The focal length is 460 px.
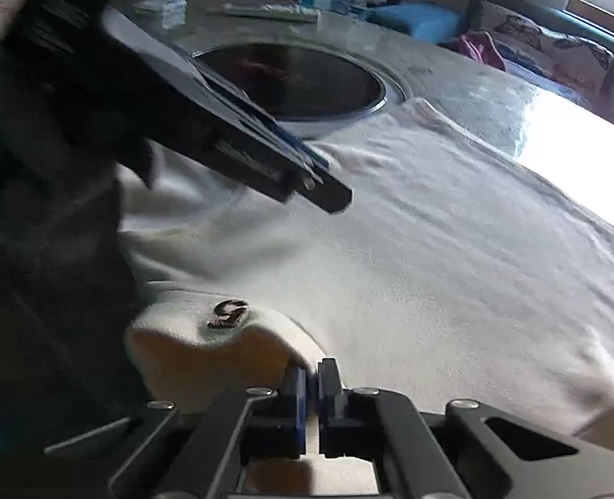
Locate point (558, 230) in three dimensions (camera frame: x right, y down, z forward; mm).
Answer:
(190, -15, 306)

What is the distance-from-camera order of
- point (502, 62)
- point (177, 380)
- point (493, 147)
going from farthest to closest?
point (502, 62) → point (493, 147) → point (177, 380)

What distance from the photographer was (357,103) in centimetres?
44.4

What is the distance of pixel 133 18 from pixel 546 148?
0.617m

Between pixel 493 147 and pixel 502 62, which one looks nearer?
pixel 493 147

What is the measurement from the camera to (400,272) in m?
0.249

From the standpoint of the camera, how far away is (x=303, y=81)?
473mm

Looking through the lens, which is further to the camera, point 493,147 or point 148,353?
point 493,147

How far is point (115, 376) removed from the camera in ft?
0.609

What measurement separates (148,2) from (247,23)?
0.188 metres

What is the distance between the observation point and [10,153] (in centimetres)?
15.9

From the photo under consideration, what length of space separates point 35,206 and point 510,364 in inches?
9.44

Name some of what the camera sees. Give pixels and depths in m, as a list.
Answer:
- remote [273,13]: 0.661 m
- T-shirt [432,254]: 0.266 m
- small packet [166,6]: 0.628 m
- small dark logo [228,313]: 0.166 m

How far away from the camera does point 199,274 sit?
23.0cm

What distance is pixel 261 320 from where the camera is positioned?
15.7 cm

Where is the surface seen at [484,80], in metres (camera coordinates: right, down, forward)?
(0.248, -0.239, 0.574)

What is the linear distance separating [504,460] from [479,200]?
0.285 meters

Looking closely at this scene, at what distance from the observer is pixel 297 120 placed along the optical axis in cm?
39.6
